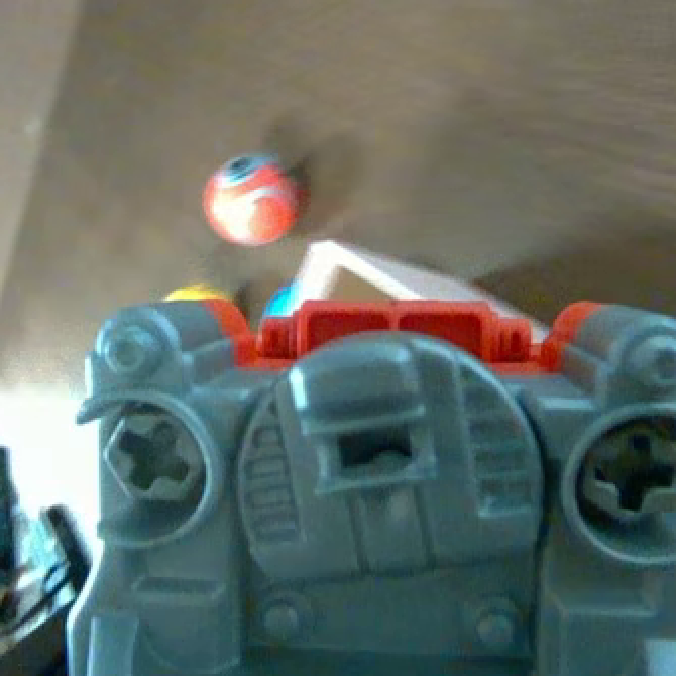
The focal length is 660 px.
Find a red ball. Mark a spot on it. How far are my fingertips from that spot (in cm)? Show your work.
Where the fingertips would meet: pixel (368, 597), depth ≈ 9.5 cm
Red ball: pixel (251, 190), depth ≈ 44.0 cm
Ahead = object depth - fingertip depth = 44.0 - 9.5 = 34.5 cm
Right of the fingertips ≈ -7.9 cm
Down from the fingertips ≈ -14.7 cm
Straight-line distance = √(ahead² + right² + down²) = √(34.5² + (-7.9)² + (-14.7)²) = 38.3 cm
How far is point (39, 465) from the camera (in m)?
0.74
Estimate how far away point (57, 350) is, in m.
0.74
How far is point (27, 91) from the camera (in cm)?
84.1
